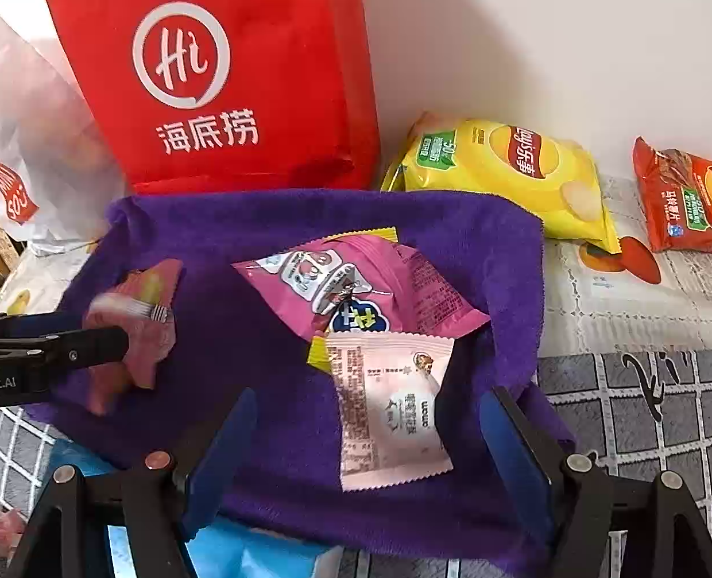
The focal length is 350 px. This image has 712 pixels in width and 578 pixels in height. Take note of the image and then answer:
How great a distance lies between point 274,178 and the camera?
0.831ft

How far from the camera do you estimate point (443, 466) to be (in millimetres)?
150

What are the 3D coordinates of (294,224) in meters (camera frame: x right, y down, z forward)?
(-0.047, -0.049, 0.261)

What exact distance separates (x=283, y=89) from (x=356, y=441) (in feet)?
0.672

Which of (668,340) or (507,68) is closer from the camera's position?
(668,340)

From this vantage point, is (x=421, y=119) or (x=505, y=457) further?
(x=421, y=119)

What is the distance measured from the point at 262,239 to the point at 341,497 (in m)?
0.193

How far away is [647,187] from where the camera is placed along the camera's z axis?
0.783 ft

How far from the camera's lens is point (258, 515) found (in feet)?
0.393

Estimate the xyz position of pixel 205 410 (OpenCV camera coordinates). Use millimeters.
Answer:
(-88, 70, 185)

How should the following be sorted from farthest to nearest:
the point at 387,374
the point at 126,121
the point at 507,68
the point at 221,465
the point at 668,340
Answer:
the point at 507,68, the point at 126,121, the point at 668,340, the point at 387,374, the point at 221,465

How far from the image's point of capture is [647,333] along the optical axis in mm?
180

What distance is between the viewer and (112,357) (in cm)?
15.4

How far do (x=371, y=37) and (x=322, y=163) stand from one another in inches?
5.50

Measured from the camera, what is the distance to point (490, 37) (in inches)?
9.22

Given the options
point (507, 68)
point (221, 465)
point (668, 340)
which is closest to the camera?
point (221, 465)

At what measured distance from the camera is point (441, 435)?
0.158m

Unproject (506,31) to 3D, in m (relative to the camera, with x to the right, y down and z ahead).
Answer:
(0.127, -0.225, 0.226)

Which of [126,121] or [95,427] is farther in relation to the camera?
[126,121]

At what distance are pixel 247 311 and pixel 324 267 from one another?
91 mm

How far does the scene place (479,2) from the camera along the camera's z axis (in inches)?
8.31

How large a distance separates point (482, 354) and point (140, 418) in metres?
0.208

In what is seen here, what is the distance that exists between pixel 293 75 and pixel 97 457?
24.2 cm
